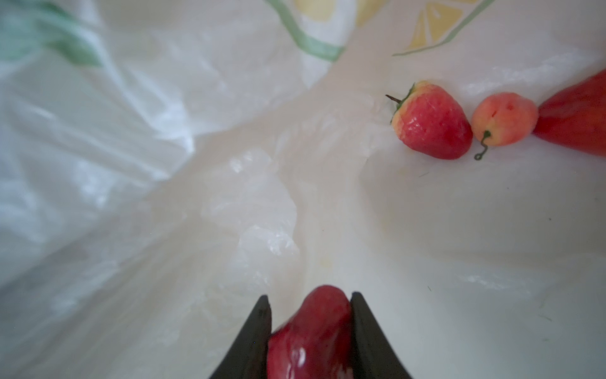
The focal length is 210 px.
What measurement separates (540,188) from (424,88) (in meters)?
0.114

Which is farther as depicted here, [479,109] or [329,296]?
[479,109]

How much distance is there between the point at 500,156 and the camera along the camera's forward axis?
7.15 inches

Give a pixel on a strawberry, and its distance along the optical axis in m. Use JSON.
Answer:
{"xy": [308, 341], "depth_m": 0.069}

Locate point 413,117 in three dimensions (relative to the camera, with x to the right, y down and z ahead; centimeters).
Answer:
(9.3, -5.6, 19.0)

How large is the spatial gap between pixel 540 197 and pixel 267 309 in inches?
8.14

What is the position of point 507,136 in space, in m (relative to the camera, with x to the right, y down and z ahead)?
(0.155, -0.035, 0.167)

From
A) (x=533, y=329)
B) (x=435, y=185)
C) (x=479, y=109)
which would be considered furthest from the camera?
(x=435, y=185)

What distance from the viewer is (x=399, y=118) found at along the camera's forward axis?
0.657ft

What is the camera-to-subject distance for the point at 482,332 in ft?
0.518

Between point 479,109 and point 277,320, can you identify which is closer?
point 479,109

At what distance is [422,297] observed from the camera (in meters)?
0.189

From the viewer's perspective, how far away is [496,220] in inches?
6.75

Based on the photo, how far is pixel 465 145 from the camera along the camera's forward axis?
0.621 ft

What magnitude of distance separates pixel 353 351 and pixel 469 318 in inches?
5.73

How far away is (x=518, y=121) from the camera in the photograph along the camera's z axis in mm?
161

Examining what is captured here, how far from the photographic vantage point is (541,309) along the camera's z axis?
0.143 metres

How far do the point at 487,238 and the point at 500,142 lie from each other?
7.4 cm
